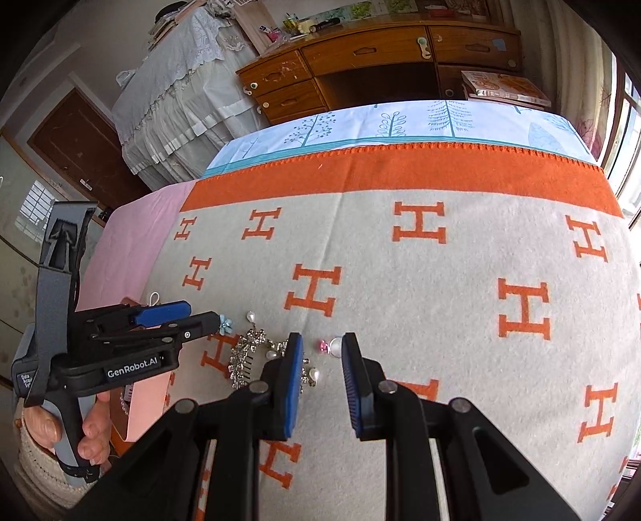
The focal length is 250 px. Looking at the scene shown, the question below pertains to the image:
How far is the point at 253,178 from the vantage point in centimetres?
32.6

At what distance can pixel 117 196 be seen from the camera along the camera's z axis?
2.103 metres

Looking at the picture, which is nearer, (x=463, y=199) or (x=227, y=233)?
(x=463, y=199)

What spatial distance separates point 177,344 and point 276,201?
0.200 metres

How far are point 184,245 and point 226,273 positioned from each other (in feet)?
0.418

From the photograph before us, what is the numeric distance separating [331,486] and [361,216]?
0.229m

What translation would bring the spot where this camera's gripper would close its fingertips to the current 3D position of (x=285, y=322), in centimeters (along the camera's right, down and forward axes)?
(-3.2, 0.3, 7.5)

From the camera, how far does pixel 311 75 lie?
76.1 centimetres

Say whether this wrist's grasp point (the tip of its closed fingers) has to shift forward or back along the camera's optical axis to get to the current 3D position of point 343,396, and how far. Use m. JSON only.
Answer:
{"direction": "forward", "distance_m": 0.029}

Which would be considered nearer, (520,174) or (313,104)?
(520,174)

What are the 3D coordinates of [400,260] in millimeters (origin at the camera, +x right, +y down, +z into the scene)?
(63, -12, 187)

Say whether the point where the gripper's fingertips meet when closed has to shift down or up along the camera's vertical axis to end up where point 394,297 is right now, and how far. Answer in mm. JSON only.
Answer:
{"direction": "up", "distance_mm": 20}

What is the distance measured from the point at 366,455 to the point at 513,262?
0.177 metres

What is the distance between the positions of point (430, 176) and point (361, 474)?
0.261 m

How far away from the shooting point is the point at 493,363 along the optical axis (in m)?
0.127

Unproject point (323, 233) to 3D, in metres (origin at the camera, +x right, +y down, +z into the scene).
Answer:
(0.002, -0.040, 0.229)

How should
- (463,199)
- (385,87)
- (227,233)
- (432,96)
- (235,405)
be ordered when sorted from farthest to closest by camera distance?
(385,87) > (432,96) > (227,233) > (463,199) > (235,405)

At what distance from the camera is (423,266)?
17.7cm

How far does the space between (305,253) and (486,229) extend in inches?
6.43

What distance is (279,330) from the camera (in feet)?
0.666

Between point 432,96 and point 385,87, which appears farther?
point 385,87

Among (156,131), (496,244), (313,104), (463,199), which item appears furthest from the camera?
(156,131)

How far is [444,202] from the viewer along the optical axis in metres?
0.192

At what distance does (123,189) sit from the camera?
215.7 centimetres

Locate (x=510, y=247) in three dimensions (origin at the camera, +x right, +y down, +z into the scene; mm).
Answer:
(150, -23, 152)

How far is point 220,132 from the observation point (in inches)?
42.35

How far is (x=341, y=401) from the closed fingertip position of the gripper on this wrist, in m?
0.061
